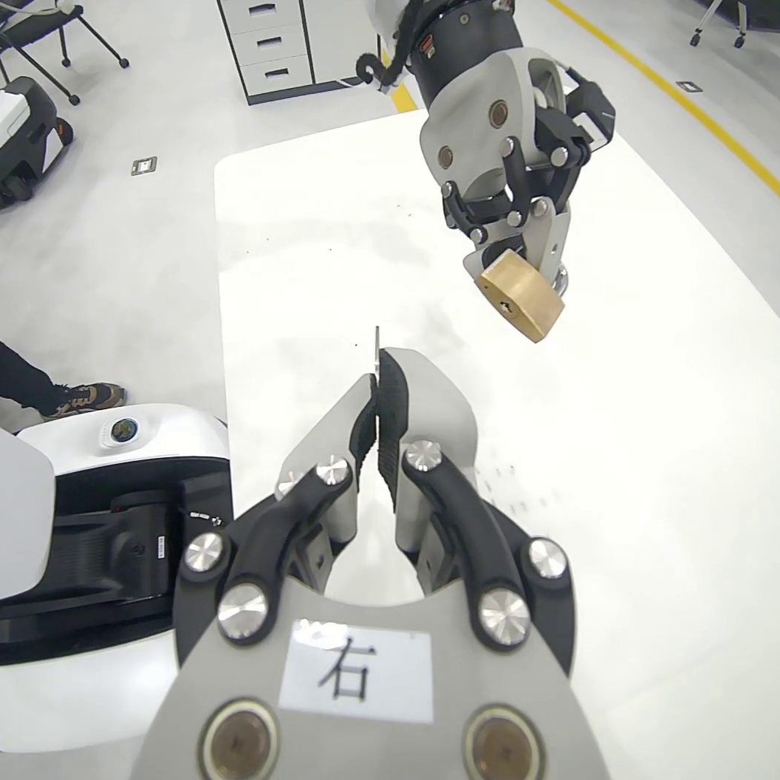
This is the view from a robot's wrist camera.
If x were measured leftward from the right edge, which of the lock and the image centre would have the higher x, the object or the centre?
[A] the centre
[B] the object

[A] the centre

To slide the lock away from the centre of the photo, which side of it should I push, right or left?
[A] right
[B] left

[B] left

